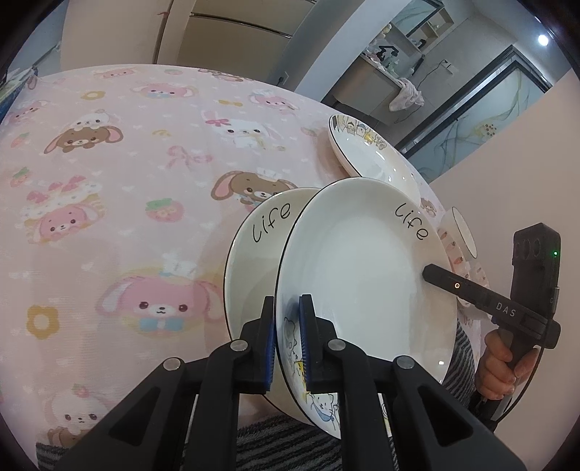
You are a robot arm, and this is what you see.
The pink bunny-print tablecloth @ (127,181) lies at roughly 14.3 centimeters from the camera.
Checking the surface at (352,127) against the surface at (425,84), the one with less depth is the surface at (352,127).
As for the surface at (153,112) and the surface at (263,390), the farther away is the surface at (153,112).
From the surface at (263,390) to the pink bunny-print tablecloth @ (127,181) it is 18.0 centimeters.
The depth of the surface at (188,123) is 20.0 centimeters.
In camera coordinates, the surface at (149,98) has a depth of 18.7 centimeters.
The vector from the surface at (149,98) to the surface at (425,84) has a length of 230.9 centimeters.
